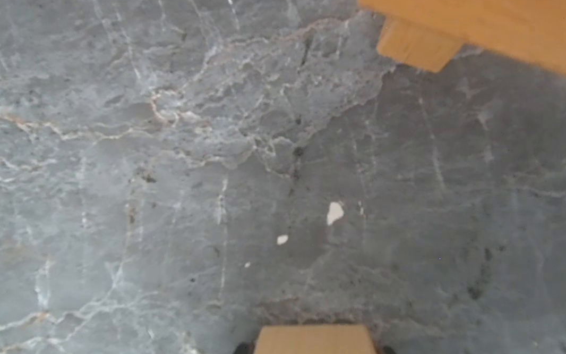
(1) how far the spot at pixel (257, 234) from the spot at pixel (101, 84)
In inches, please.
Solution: 2.4 inches
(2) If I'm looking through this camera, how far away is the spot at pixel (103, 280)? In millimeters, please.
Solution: 109 millimeters
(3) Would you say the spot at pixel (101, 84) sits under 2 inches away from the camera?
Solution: no
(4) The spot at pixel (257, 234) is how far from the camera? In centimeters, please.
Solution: 10.3 centimeters
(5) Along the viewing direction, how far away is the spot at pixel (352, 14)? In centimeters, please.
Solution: 10.0 centimeters
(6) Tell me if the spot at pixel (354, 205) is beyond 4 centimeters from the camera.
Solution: yes
